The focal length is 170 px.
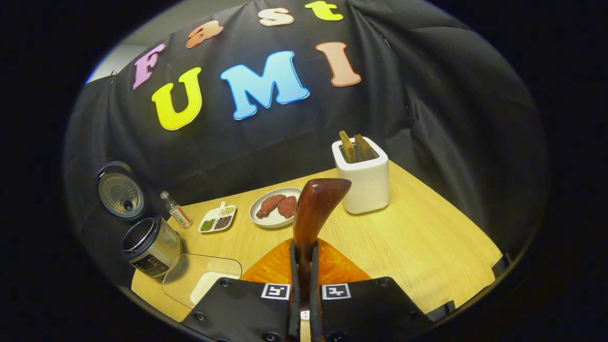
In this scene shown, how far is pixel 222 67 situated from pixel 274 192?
0.725 metres

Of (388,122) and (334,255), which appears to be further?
(388,122)

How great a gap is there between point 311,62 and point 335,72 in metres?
0.129

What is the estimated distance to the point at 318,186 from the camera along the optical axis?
0.097 metres

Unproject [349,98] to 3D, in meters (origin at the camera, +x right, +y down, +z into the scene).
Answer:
(0.221, -0.395, 0.696)

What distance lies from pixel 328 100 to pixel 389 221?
63.2cm

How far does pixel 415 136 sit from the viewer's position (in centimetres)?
69.4

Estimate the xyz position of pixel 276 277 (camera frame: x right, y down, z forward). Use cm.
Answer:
(-1.7, 7.3, 7.8)

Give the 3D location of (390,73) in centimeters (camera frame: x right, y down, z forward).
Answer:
(45.0, -58.0, 61.0)

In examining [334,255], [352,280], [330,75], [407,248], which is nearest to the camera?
[352,280]

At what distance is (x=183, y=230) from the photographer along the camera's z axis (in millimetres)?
520

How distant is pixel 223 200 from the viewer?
691 millimetres

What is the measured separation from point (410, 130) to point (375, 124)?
20.8cm

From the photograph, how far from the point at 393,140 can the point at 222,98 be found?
2.947ft

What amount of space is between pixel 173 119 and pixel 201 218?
0.588 metres

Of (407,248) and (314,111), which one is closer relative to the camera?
(407,248)

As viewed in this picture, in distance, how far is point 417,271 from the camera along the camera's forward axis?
189 mm

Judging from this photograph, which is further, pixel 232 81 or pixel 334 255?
pixel 232 81

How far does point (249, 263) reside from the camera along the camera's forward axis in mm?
330

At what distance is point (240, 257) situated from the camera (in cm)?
35.6

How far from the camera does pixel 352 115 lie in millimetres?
732

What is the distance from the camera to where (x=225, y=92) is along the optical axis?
622 mm

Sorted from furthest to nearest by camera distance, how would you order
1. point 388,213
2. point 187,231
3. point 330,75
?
point 330,75 > point 187,231 > point 388,213
